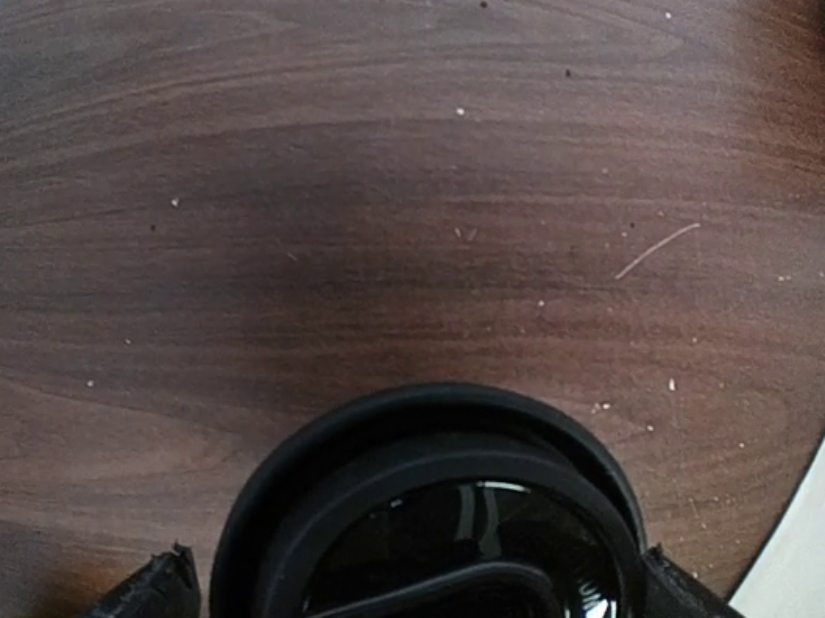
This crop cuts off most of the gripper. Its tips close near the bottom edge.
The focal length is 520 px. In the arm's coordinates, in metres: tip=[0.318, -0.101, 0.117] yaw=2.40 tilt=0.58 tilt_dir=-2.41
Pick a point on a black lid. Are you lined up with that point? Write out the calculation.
Black lid: at (432, 532)
Where the gripper would land: (411, 588)
Error right in the picture ~ 0.003 m
Error up in the picture ~ 0.015 m
Picture right, in the arm's axes = (cos(yaw), sin(yaw)) = (cos(2.40), sin(2.40)) = (-0.737, 0.675)
Picture up, in the arm's axes = (-sin(yaw), cos(yaw)) = (-0.675, -0.737)
Move = error right * picture right + error up * picture up = 0.003 * (-0.737, 0.675) + 0.015 * (-0.675, -0.737) = (-0.012, -0.009) m
Target = tip + move = (0.318, -0.101) + (-0.012, -0.009) = (0.306, -0.110) m
Length of the move = sqrt((-0.012)**2 + (-0.009)**2) = 0.015 m
Lined up (within 0.02 m)? 0.015 < 0.02, so yes
